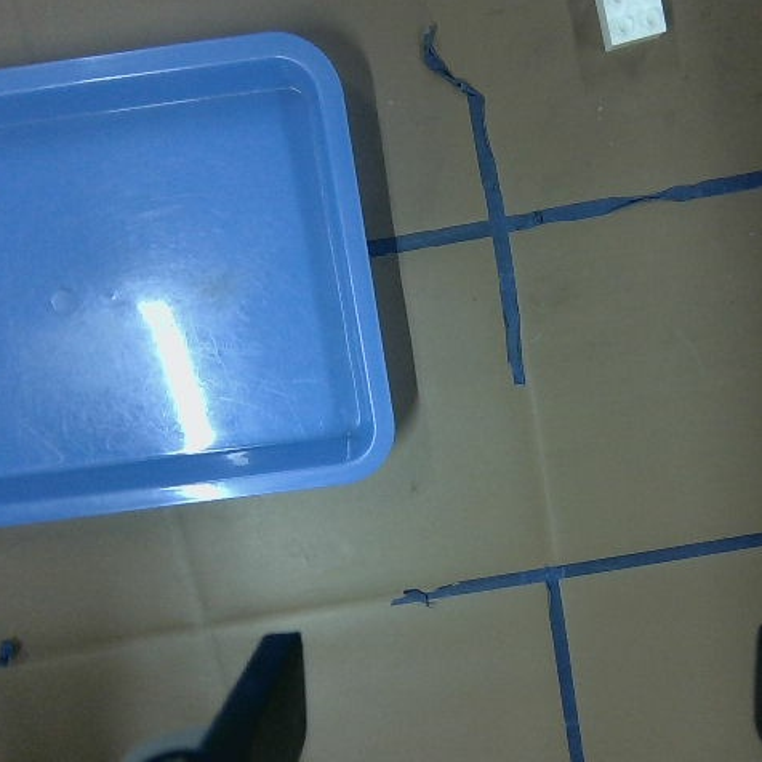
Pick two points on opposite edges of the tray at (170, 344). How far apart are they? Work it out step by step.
Physical size ≈ 26.3 cm
Opposite edges: (123, 54), (177, 504)
Apparent size = sqrt((177 - 123)^2 + (504 - 54)^2) = 453 px
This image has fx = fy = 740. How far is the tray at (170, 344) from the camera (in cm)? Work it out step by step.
Depth = focal length * physical size / apparent size = 740 * 26.3 / 453 = 43.0 cm
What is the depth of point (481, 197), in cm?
45.4
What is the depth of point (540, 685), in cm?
53.6
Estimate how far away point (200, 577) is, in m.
0.513
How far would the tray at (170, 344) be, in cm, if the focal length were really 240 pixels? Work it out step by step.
Depth = focal length * physical size / apparent size = 240 * 26.3 / 453 = 13.9 cm
